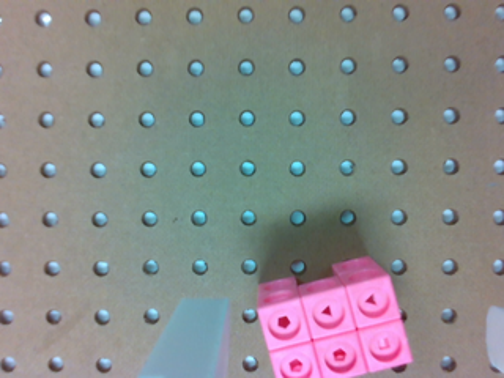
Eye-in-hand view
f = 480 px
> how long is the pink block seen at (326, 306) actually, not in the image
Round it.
approximately 1 in
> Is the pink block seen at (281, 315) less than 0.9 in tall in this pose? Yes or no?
no
